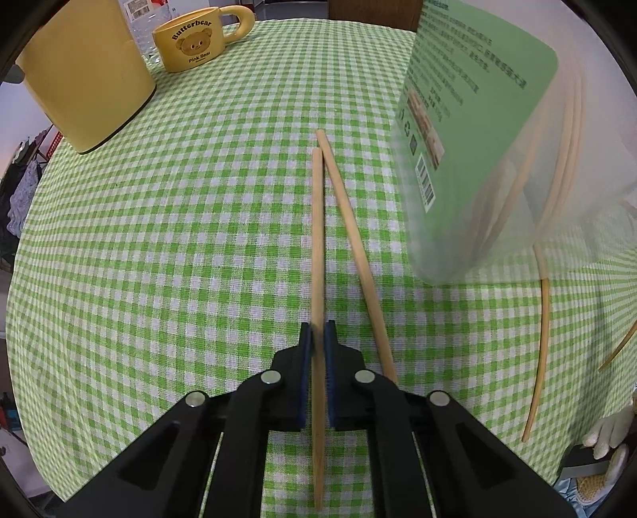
Less than 10 inches between the lens and the spot at pixel (x=324, y=186)? Reply YES or NO.
YES

Less than 2.8 inches between the lens and the spot at pixel (x=435, y=235)? Reply YES or NO.
NO

Less than 12 inches between the lens and the spot at pixel (x=249, y=317)? Reply YES or NO.
YES

Less than 10 inches between the lens and the spot at pixel (x=444, y=271)? Reply YES or NO.
YES

Less than 4 inches between the lens and the spot at pixel (x=499, y=216)? Reply YES or NO.
YES

Less than 10 inches between the lens and the spot at pixel (x=330, y=190)? Reply YES or NO.
YES

Please determine how far apart the spot at pixel (x=435, y=235) and the spot at pixel (x=324, y=186) are. Answer in inches. Roughly is fine. Leave out the unit.
3

